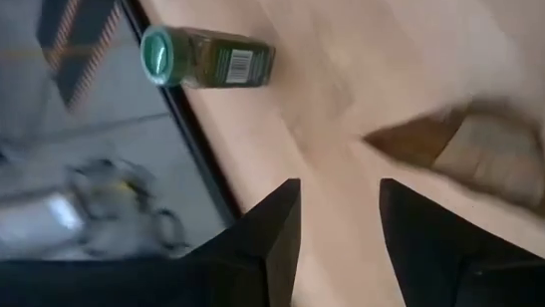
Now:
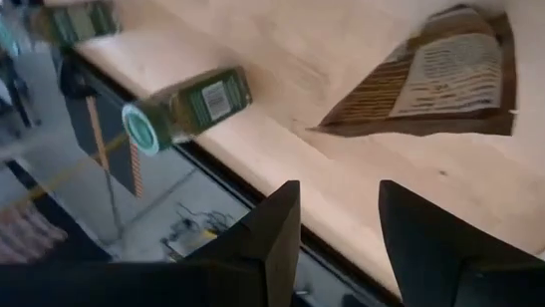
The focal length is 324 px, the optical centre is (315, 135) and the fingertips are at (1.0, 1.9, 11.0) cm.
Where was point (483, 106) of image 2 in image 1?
[522, 192]
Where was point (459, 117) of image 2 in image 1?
[497, 193]
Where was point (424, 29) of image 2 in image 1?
[470, 108]
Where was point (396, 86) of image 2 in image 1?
[440, 140]
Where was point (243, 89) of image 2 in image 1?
[266, 69]
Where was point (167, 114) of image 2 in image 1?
[192, 54]
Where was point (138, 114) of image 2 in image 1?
[166, 39]
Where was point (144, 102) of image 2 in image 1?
[176, 30]
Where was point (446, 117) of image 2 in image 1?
[485, 188]
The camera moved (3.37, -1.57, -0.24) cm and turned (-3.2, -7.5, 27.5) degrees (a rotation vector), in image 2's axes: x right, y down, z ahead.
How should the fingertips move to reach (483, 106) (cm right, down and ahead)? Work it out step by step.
In image 1: (522, 192)
Lens distortion: small
Without the rotation = (522, 192) rotated by (3.2, 7.5, -27.5) degrees = (585, 56)
Disparity in x = 585 - 483 = 102 px
Pixels from centre = 585 - 315 = 270 px
Depth = (focal length · move right - pixels from centre · move ahead) / disparity = (324 · 3.37 - 270 · (-0.24)) / 102 = (1091.88 - (-64.8)) / 102 = 1156.68 / 102 = 11.3 cm
Right of the camera = (x - centre x) · depth / focal length = (483 - 315) · 11.3 / 324 = 5.9 cm
Down from the camera = (y - centre y) · depth / focal length = (106 - 135) · 11.3 / 324 = -1.0 cm
From the fingertips = (right, down, depth) - fingertips = (5.9, -1.0, 11.3) - (1.0, 1.9, 11.0) = (4.9, -2.9, 0.3) cm
Would closing now pinch that exact spot? no
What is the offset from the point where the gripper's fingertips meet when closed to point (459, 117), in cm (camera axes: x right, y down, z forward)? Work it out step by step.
In image 1: (497, 193)
Lens distortion: small
Without the rotation = (497, 193) rotated by (3.2, 7.5, -27.5) degrees = (559, 71)
Disparity in x = 559 - 459 = 100 px
Pixels from centre = 559 - 315 = 244 px
Depth = (focal length · move right - pixels from centre · move ahead) / disparity = (324 · 3.37 - 244 · (-0.24)) / 100 = (1091.88 - (-58.56)) / 100 = 1150.44 / 100 = 11.5 cm
Right of the camera = (x - centre x) · depth / focal length = (459 - 315) · 11.5 / 324 = 5.1 cm
Down from the camera = (y - centre y) · depth / focal length = (117 - 135) · 11.5 / 324 = -0.6 cm
From the fingertips = (right, down, depth) - fingertips = (5.1, -0.6, 11.5) - (1.0, 1.9, 11.0) = (4.1, -2.5, 0.5) cm
Would closing now pinch that exact spot? no
